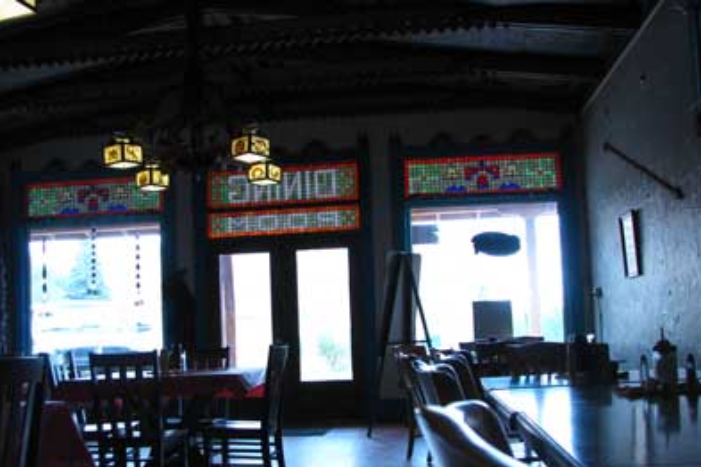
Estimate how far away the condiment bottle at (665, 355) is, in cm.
249.4
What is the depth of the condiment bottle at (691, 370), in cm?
244.7
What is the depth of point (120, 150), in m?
5.465
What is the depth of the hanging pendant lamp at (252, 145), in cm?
553.5
